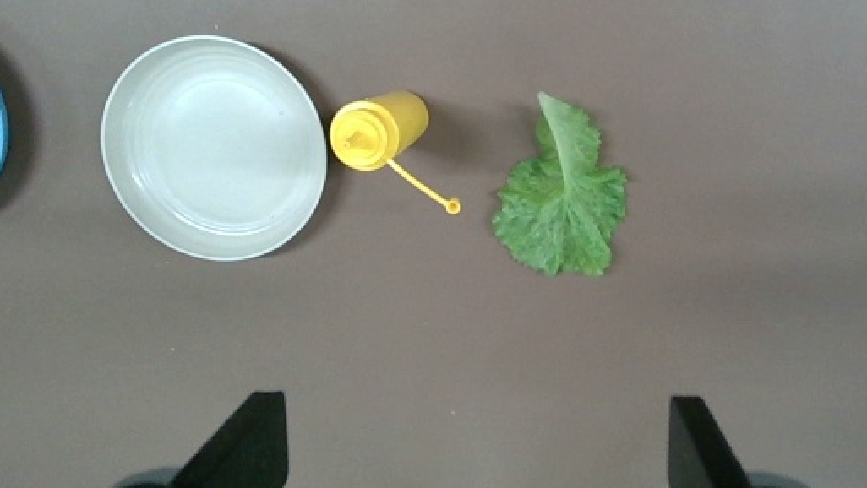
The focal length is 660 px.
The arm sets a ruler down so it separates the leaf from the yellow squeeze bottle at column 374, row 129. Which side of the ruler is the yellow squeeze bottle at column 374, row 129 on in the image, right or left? Left.
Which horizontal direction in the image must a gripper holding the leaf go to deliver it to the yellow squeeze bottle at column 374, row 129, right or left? Left.
